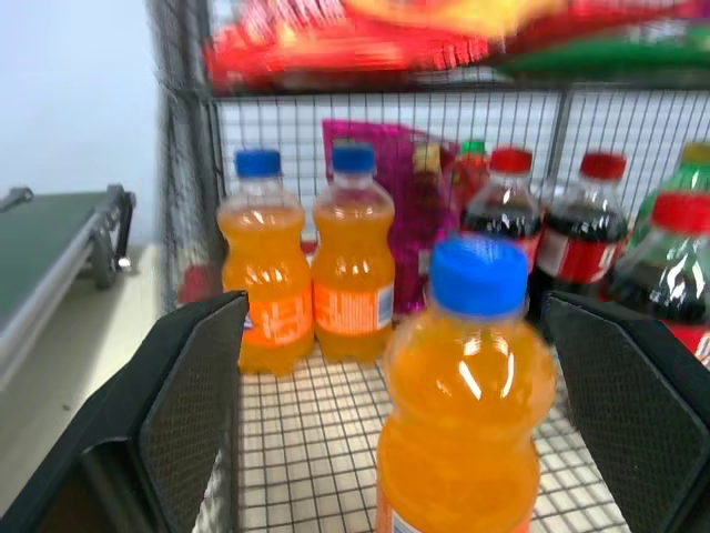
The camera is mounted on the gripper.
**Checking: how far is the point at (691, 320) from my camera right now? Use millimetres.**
214 millimetres.

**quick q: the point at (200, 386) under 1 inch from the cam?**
No.

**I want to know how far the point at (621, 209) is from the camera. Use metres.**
0.322 metres.

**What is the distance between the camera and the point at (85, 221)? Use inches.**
16.5 inches.

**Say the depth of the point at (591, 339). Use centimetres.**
8.3 centimetres.

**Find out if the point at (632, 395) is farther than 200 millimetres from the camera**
No.

